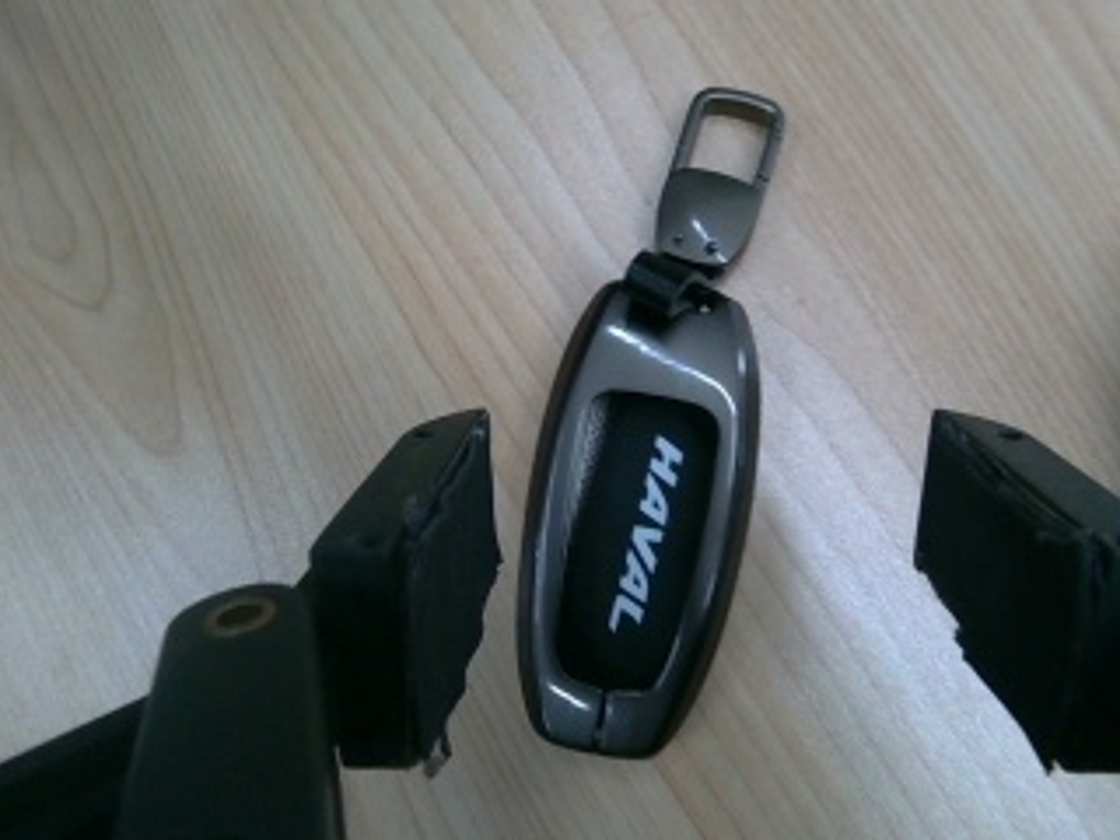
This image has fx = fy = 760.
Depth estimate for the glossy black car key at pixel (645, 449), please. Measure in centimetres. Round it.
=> Looks like 14 cm.
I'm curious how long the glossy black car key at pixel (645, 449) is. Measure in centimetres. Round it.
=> close to 14 cm
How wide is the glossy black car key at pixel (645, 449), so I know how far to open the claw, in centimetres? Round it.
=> About 4 cm, judging by the image.
